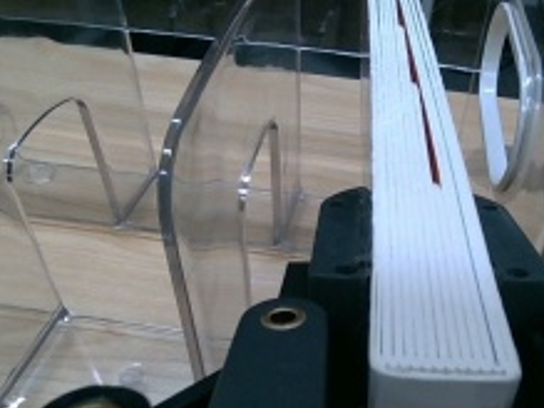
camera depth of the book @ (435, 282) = 2.8 inches
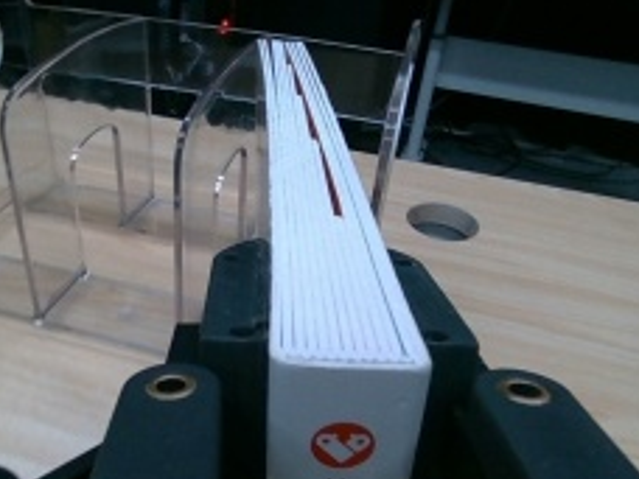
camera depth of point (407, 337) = 2.9 inches
